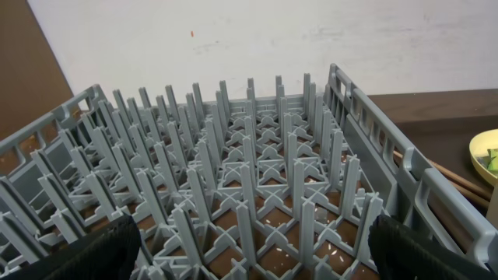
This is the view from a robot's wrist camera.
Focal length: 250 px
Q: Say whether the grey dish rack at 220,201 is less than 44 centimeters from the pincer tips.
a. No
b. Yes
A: b
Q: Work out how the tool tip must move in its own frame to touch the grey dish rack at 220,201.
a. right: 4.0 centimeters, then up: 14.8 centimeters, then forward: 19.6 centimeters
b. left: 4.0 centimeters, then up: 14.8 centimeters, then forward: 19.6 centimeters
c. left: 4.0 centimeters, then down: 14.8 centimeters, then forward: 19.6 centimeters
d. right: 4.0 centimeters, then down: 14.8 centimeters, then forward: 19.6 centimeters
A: c
